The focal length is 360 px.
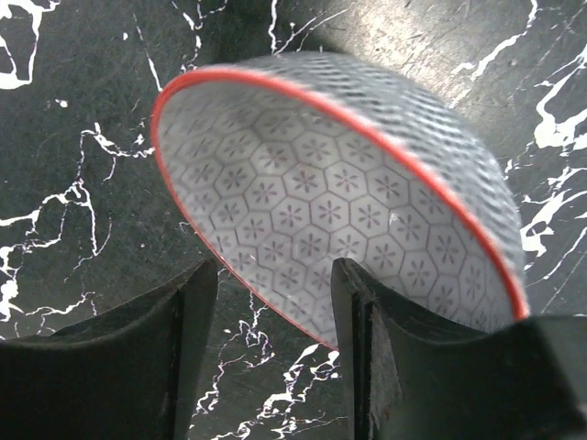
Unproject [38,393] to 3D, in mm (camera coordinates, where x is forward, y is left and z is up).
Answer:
(48, 34, -23)

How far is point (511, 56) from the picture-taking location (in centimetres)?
12.9

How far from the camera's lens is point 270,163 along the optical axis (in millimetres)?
150

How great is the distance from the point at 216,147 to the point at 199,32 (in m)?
0.042

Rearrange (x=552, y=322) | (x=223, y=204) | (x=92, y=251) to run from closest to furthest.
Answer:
(x=552, y=322) < (x=223, y=204) < (x=92, y=251)

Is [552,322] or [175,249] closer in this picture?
[552,322]

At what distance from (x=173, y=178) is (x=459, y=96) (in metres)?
0.119

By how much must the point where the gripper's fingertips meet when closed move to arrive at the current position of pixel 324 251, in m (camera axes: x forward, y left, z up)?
(0.016, -0.022, 0.004)

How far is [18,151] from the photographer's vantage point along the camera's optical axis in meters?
0.155

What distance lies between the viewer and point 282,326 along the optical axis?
0.201m

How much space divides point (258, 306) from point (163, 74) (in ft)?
0.396

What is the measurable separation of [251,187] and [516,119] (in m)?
0.110

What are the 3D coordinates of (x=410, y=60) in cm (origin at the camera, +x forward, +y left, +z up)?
(13.1, -4.2, 5.9)

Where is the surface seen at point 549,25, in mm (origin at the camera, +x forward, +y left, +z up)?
(124, -89, 69)

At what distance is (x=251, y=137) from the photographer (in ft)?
0.473

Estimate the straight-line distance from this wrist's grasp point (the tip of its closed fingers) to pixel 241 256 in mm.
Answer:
26

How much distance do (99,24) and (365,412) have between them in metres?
0.156

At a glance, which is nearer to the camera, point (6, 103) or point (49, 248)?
point (6, 103)

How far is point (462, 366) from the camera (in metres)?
0.048

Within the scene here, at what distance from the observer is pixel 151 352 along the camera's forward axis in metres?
0.079

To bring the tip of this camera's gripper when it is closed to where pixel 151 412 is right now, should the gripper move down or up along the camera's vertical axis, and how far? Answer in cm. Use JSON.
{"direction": "down", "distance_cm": 2.5}

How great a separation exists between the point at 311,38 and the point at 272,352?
16.6 centimetres

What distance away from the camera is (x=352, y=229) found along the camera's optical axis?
0.510ft

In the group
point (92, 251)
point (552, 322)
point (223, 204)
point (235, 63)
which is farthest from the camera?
point (92, 251)

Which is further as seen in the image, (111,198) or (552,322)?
(111,198)

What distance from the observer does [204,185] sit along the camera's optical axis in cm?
15.5

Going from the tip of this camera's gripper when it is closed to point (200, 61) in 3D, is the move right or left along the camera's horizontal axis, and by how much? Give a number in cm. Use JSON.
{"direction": "left", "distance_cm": 2.7}
